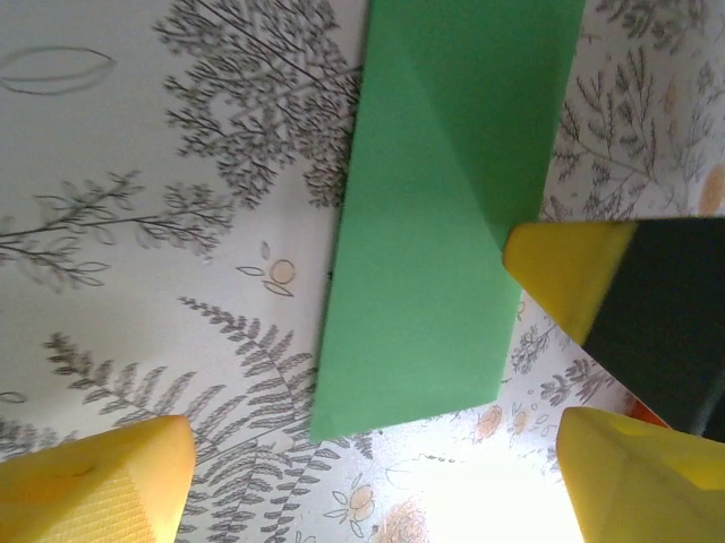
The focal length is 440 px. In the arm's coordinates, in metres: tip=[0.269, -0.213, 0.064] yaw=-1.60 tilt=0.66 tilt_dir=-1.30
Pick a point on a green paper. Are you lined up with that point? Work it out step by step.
Green paper: at (465, 76)
Spot straight below the gripper: (275, 353)
Offset right in the image ≈ 0.073 m
Offset up in the image ≈ 0.081 m
Image right, in the arm's axes = (cos(yaw), sin(yaw)) = (cos(-1.60), sin(-1.60)) = (-0.029, -1.000)
Image up, in the arm's axes = (-sin(yaw), cos(yaw)) = (1.000, -0.029)
Move = offset right · image right + offset up · image up = 0.073 · (-0.029, -1.000) + 0.081 · (1.000, -0.029) = (0.079, -0.075) m
New position = tip + move = (0.269, -0.213) + (0.079, -0.075) = (0.348, -0.288) m
Length of the move = √(0.079² + (-0.075)²) = 0.109 m
Lined up (within 0.02 m)? 0.109 ≥ 0.02, so no
